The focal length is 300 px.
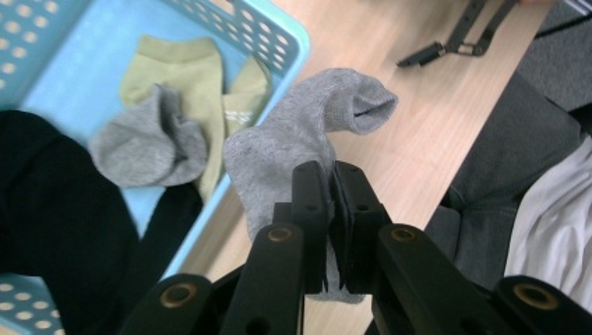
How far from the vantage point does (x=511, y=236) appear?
37.7 centimetres

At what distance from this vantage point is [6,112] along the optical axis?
0.808 ft

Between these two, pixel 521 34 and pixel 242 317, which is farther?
pixel 521 34

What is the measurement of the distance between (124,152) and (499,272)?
17.23 inches

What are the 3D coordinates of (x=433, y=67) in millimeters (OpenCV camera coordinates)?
(139, -101, 306)

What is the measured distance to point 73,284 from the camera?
25.0cm

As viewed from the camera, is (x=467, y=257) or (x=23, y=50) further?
(x=467, y=257)

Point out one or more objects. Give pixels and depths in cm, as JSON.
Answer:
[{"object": "grey sock", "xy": [300, 140], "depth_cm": 13.2}, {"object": "olive sock", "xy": [187, 76], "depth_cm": 26.3}, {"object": "black garment", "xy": [55, 224], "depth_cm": 24.9}, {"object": "blue basket", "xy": [292, 43], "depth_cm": 21.6}]

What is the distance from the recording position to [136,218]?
26.8cm

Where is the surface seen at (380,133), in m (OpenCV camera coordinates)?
(0.083, -0.034, 0.300)

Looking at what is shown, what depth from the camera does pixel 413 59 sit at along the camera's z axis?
0.276m

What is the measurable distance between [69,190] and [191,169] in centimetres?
10.3

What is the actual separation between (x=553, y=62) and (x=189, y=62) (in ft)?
4.469

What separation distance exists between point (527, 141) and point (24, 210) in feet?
1.789

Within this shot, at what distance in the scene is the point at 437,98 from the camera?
306 millimetres

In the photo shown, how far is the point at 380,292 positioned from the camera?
76 mm

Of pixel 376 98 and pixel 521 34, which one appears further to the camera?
pixel 521 34

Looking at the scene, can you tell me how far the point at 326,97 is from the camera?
132 millimetres
